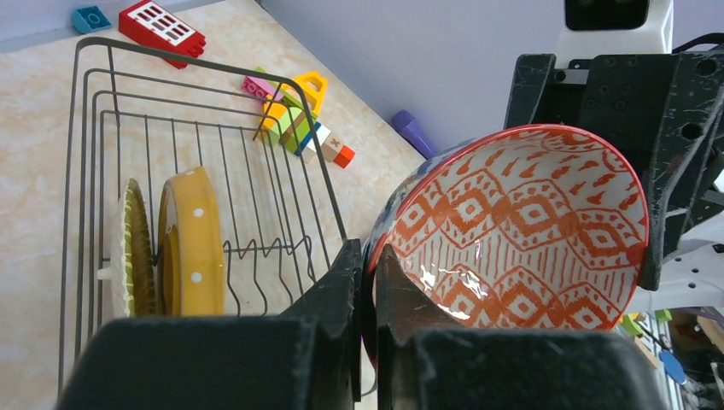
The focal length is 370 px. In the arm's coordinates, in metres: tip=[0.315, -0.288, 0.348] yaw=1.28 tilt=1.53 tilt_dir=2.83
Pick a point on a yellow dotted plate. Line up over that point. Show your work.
Yellow dotted plate: at (189, 226)
Going straight down, the gripper lands at: (368, 252)
Gap right in the image ~ -0.070 m
Gap up in the image ~ 0.069 m
Image right, in the arm's axes = (cos(yaw), sin(yaw)) = (cos(1.28), sin(1.28)) = (0.287, 0.958)
Image up, in the arm's axes = (-sin(yaw), cos(yaw)) = (-0.958, 0.287)
Move = gap right * image right + gap up * image up = -0.070 * (0.287, 0.958) + 0.069 * (-0.958, 0.287) = (-0.086, -0.047) m
Target = tip + move = (0.315, -0.288) + (-0.086, -0.047) = (0.229, -0.335) m
Length of the move = sqrt((-0.086)**2 + (-0.047)**2) = 0.098 m
Lined up before moving (within 0.02 m)? 0.098 >= 0.02, so no
